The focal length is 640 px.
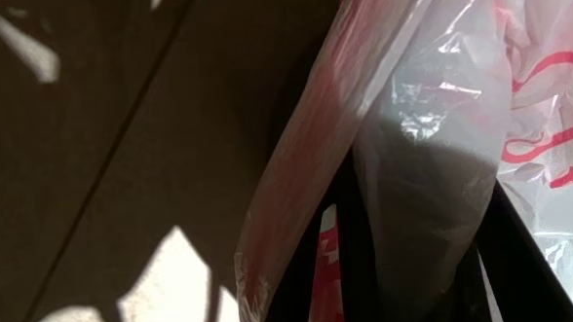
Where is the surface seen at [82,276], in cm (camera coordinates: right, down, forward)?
(-11.4, 6.4, 35.7)

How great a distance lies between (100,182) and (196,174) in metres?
0.052

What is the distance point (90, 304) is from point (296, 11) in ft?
0.672

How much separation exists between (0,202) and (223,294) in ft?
0.428

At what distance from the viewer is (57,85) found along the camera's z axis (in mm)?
353

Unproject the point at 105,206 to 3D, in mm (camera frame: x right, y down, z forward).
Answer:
(-102, 25, 359)

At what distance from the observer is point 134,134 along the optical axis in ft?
1.185

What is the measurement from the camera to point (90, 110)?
0.357m

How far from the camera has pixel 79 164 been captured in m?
0.356

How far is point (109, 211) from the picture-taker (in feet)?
1.179

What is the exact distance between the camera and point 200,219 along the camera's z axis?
0.369 meters

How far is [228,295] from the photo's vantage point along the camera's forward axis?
0.373m

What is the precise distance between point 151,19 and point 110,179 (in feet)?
0.302

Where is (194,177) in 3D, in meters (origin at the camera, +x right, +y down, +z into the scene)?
(-0.054, 0.009, 0.367)

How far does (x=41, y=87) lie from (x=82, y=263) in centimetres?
9.9

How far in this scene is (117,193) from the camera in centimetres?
36.0

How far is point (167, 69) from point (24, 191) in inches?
3.98

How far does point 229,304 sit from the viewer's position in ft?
1.226
